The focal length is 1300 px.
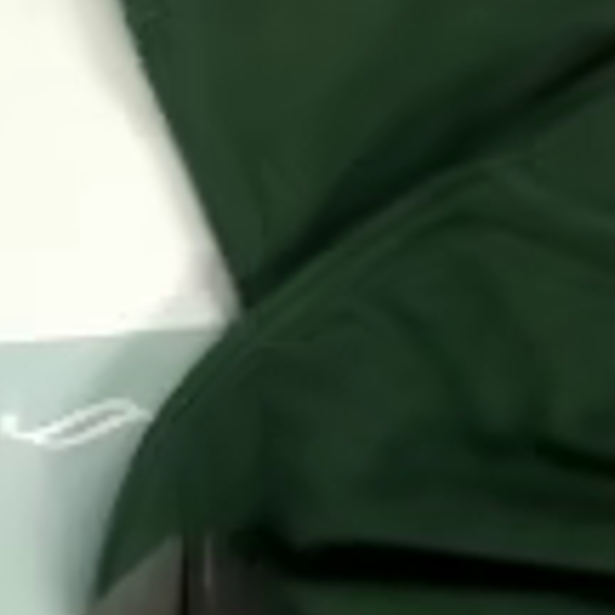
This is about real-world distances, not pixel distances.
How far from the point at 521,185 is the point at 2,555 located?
139mm

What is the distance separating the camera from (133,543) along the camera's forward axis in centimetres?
28.4

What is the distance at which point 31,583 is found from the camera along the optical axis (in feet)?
0.953

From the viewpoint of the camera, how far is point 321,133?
0.274 meters

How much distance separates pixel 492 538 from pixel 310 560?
0.133 feet

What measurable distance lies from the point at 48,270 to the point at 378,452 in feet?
0.271

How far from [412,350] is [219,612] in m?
0.130

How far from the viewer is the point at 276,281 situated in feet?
0.918

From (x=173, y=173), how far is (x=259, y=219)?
0.81 inches

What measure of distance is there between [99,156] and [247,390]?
0.195 ft

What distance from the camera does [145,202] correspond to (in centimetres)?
27.5

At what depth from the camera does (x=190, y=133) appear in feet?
0.887

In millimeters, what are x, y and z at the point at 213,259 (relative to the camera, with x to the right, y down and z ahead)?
(-20, -10, 281)

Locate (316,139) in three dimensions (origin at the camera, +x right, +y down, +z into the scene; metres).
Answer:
(0.002, -0.035, 0.275)

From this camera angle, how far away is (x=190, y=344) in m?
0.285

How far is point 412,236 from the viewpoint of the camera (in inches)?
11.00

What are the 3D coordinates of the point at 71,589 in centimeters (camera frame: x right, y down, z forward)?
(-5.4, 6.4, 29.2)

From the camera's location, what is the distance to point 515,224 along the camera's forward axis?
11.17 inches
